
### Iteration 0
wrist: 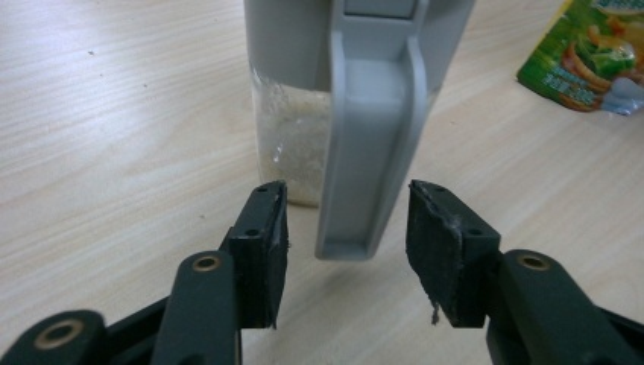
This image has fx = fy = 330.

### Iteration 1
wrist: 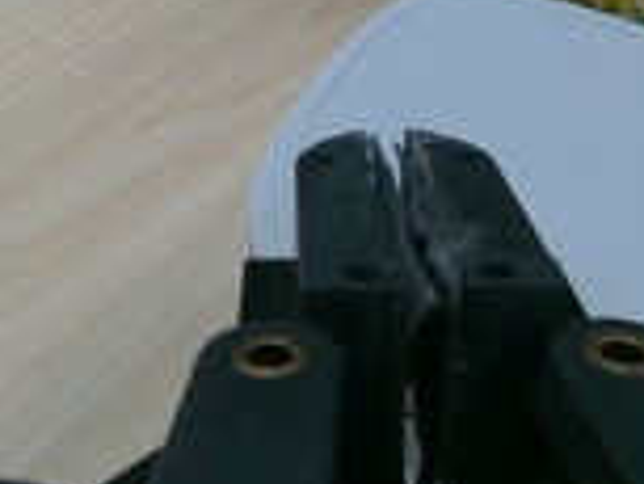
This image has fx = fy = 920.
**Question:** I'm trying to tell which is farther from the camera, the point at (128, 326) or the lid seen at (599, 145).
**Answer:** point at (128, 326)

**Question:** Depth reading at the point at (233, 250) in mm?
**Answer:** 275

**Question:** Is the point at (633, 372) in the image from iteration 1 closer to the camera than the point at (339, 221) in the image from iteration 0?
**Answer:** yep

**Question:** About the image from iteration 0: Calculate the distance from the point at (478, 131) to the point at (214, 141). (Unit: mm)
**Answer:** 160

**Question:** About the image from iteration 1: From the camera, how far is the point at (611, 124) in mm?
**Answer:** 135

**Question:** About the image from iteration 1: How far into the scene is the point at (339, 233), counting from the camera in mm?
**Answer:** 86

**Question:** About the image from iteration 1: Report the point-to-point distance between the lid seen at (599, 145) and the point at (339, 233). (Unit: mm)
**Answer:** 60

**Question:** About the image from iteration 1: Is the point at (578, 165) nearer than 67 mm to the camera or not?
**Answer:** nope

